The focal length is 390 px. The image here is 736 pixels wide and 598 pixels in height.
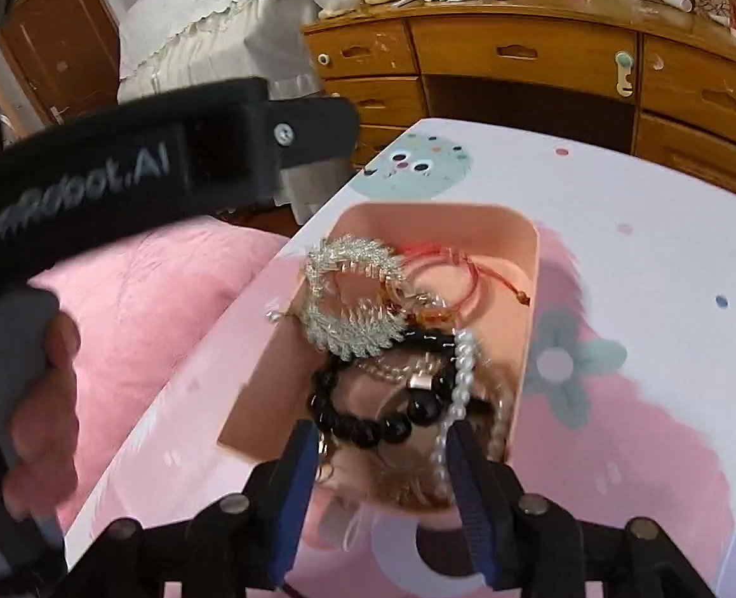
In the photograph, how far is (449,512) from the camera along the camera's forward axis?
0.12 metres

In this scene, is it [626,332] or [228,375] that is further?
[228,375]

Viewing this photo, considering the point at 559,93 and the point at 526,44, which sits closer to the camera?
the point at 526,44

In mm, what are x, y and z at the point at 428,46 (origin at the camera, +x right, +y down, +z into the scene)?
(130, -573, 733)

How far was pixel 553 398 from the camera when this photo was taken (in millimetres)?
183

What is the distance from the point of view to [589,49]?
521 mm

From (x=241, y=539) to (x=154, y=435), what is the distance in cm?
22.7

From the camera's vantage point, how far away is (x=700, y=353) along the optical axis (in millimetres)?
165

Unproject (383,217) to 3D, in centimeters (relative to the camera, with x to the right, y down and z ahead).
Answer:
(1.0, -5.5, 25.9)

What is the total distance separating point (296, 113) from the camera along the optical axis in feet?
0.29

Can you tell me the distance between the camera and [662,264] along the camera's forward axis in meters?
0.21

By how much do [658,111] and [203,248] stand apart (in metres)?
0.86

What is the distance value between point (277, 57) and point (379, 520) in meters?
1.20

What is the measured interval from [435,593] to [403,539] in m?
0.03

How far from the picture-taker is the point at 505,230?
0.23m

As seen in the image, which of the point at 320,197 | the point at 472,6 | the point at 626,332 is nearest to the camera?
the point at 626,332

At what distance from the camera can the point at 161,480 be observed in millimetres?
217

